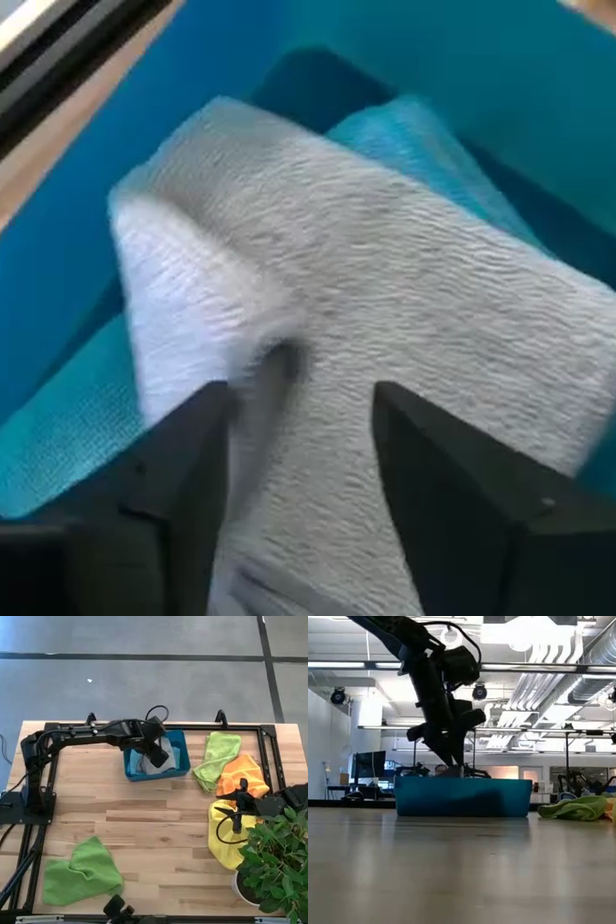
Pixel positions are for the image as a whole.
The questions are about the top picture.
move to the grey towel at x=392, y=291 in tool frame: Right by 2.8 cm; up by 0.7 cm; forward by 5.5 cm.
